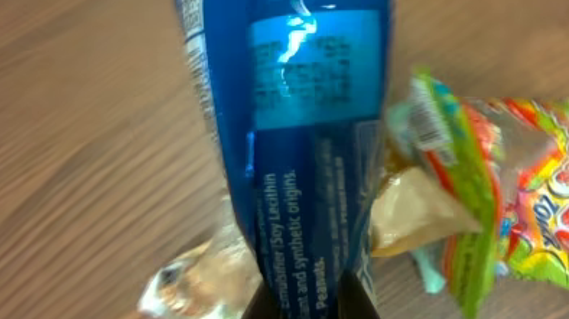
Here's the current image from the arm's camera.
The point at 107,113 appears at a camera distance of 366 mm.
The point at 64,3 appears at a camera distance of 368 mm.
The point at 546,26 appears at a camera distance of 338 mm.
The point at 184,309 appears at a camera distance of 357 mm.
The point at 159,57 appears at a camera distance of 362 mm.
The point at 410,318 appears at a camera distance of 345 mm.
